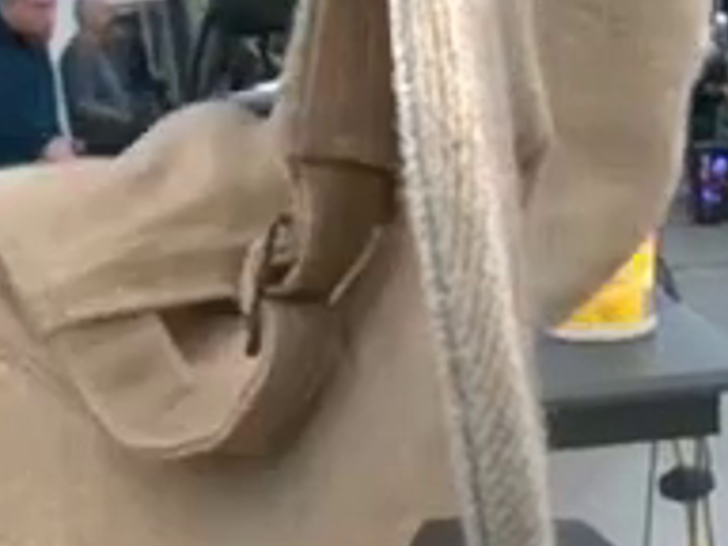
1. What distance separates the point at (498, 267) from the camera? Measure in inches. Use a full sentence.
Seen from the camera, the point at (498, 267) lies at a depth of 3.6 inches.
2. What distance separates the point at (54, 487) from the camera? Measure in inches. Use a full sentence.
Seen from the camera, the point at (54, 487) lies at a depth of 6.7 inches.
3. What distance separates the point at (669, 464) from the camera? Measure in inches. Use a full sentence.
Seen from the camera, the point at (669, 464) lies at a depth of 61.0 inches.
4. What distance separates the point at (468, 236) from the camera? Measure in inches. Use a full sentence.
Seen from the camera, the point at (468, 236) lies at a depth of 3.6 inches.
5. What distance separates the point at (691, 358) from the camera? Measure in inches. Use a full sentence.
Seen from the camera, the point at (691, 358) lies at a depth of 42.1 inches.
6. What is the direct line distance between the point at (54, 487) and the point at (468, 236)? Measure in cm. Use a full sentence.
Taking depth into account, the point at (54, 487) and the point at (468, 236) are 9.8 centimetres apart.
